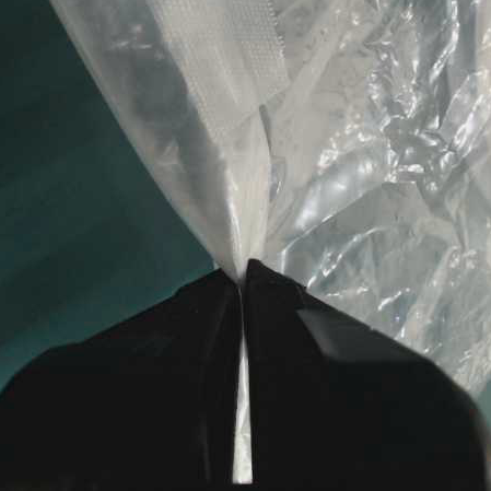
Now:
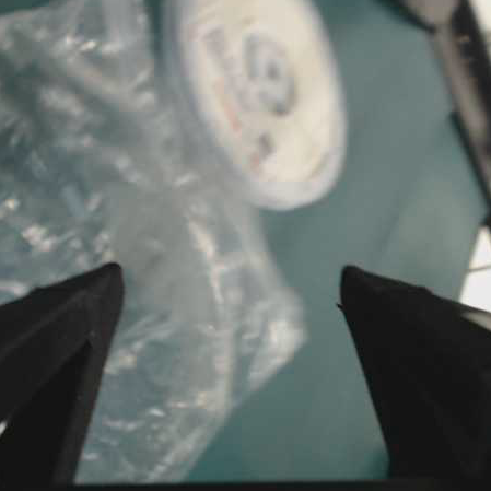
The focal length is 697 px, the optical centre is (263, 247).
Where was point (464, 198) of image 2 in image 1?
out of view
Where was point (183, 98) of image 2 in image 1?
out of view
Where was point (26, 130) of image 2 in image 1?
out of view
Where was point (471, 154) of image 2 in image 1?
out of view
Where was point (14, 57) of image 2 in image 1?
out of view
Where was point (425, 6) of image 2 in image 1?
out of view
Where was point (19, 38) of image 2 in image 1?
out of view
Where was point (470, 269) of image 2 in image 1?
out of view
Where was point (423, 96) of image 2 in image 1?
out of view
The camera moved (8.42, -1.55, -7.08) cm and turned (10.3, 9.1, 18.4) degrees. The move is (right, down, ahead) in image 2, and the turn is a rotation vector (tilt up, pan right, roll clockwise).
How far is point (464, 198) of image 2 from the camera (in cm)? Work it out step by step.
In image 1: out of view, so can't triangulate
Estimated depth ≈ 69.8 cm
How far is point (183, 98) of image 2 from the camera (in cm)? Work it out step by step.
In image 1: out of view, so can't triangulate
Estimated depth ≈ 37.6 cm
